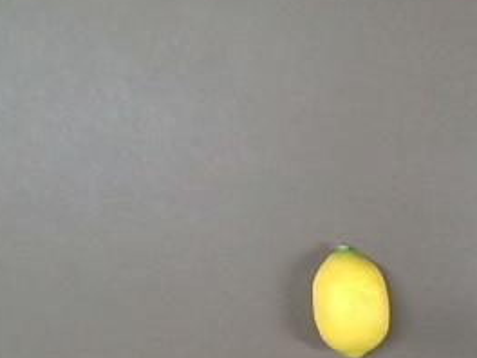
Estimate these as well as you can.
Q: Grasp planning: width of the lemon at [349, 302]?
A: Best guess: 64mm.
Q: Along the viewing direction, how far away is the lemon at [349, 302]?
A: The depth is 558mm.
